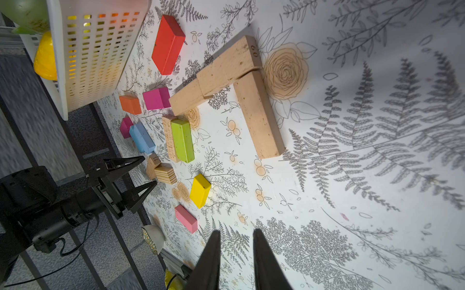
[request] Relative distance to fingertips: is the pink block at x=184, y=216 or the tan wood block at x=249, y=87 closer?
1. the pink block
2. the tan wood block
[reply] 2
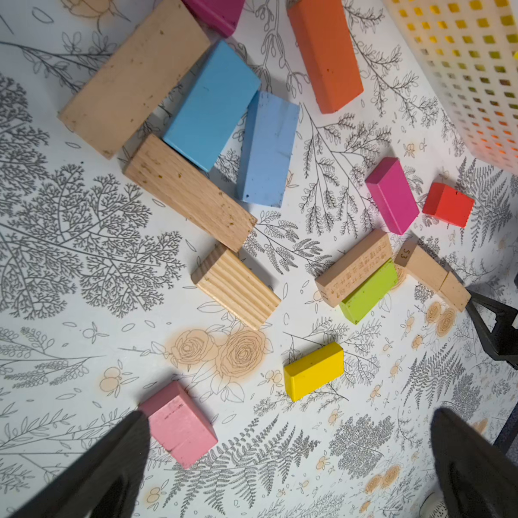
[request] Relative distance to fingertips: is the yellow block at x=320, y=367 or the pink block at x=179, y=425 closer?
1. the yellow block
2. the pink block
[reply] 2
